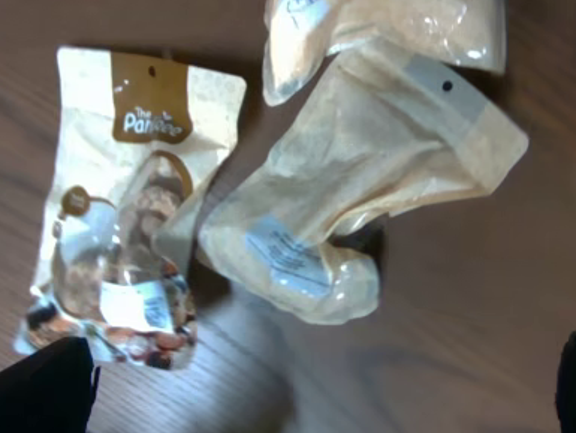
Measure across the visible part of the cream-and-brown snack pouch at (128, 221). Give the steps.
Physical span ~ 22.2 cm
Edges: (108, 360), (153, 58)
Span in pixels = sqrt((153 - 108)**2 + (360 - 58)**2) = 305 px
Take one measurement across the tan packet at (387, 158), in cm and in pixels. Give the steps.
Physical span ~ 20.3 cm
Edges: (272, 302), (455, 74)
Span in pixels = sqrt((455 - 272)**2 + (302 - 74)**2) = 292 px
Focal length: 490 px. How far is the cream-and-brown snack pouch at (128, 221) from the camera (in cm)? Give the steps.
Depth = focal length * physical span / span in pixels = 490 * 22.2 / 305 = 35.7 cm
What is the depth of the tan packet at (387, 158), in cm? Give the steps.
Depth = focal length * physical span / span in pixels = 490 * 20.3 / 292 = 34.1 cm
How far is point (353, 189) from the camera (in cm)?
32.3
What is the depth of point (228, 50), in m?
0.370
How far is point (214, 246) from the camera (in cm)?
36.0
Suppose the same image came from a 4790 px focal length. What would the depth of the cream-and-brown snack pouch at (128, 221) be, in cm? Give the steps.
Depth = focal length * physical span / span in pixels = 4790 * 22.2 / 305 = 348.6 cm
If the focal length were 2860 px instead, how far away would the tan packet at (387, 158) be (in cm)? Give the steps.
Depth = focal length * physical span / span in pixels = 2860 * 20.3 / 292 = 198.8 cm
